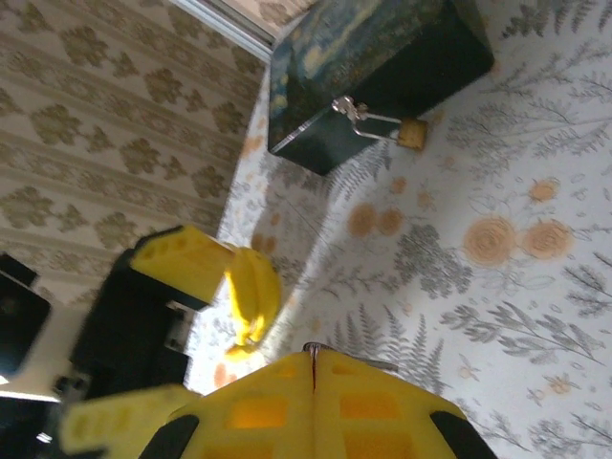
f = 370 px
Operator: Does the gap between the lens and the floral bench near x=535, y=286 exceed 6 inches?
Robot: Yes
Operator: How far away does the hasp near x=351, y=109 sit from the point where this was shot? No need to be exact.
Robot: Around 15 inches
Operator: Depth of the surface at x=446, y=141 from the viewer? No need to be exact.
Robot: Around 14 inches
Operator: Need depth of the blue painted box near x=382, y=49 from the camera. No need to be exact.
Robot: Around 13 inches
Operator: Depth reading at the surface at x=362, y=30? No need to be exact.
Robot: Around 14 inches
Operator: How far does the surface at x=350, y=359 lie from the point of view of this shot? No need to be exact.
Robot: Around 3 inches
